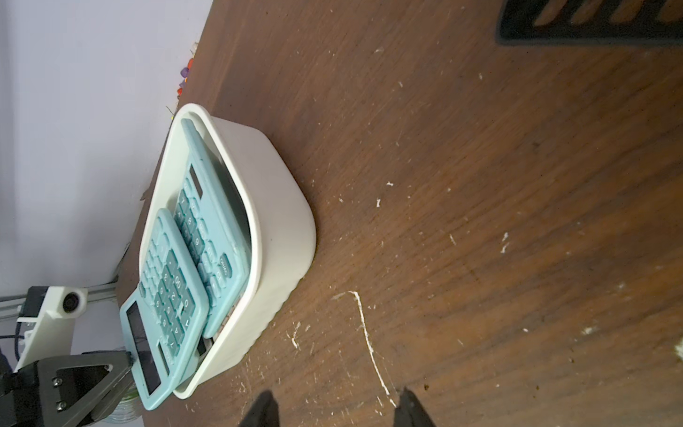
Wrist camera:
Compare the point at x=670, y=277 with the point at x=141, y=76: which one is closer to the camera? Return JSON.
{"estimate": "point at x=670, y=277"}
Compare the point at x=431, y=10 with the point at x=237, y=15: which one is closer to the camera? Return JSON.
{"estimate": "point at x=431, y=10"}
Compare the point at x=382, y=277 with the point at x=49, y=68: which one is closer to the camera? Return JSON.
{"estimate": "point at x=382, y=277"}
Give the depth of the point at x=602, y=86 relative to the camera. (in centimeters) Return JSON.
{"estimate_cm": 13.4}
